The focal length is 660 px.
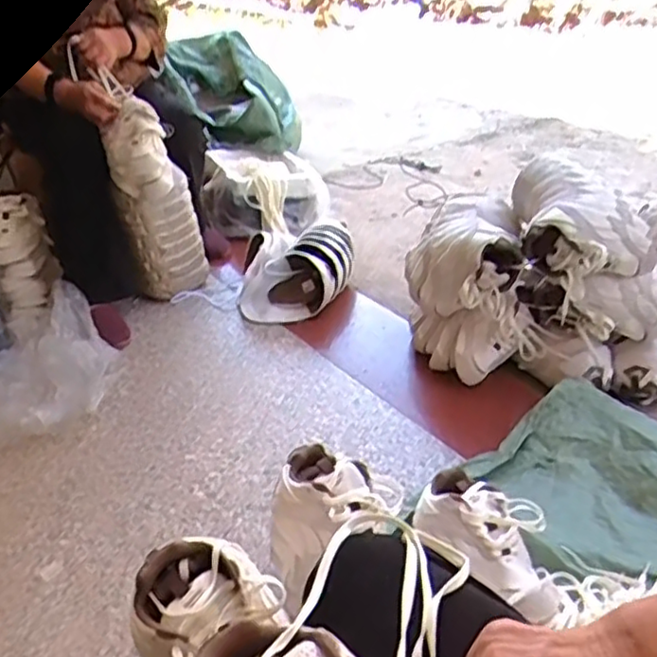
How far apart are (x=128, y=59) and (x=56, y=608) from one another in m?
1.310

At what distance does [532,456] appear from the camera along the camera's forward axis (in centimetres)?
112.8

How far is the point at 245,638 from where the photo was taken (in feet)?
1.410

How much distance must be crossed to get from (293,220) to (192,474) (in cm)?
102.5

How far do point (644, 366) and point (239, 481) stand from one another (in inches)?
31.98

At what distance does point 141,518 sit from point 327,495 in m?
0.419

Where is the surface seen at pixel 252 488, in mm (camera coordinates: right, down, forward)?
(-129, 271, 1117)

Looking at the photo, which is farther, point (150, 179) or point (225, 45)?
point (225, 45)

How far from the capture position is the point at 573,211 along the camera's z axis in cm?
121.1

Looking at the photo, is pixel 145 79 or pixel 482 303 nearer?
pixel 482 303

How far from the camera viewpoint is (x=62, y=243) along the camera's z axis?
1.695 meters

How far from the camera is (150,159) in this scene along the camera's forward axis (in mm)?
1436

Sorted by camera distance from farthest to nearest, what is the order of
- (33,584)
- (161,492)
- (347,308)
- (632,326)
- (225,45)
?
(225,45) → (347,308) → (632,326) → (161,492) → (33,584)

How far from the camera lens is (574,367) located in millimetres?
1301

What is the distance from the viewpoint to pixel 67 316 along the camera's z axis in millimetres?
1461

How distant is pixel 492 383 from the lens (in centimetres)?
132.7

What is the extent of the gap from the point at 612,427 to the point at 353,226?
130.9cm

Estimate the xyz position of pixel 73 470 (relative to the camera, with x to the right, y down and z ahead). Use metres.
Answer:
(-0.457, 0.255, 1.179)

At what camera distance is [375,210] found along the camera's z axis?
7.566 feet

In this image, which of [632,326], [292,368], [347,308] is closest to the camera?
[632,326]

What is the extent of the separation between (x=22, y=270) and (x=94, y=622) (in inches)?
37.56

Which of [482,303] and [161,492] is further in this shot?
[482,303]

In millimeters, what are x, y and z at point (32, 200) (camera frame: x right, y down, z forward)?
(-745, -323, 1657)
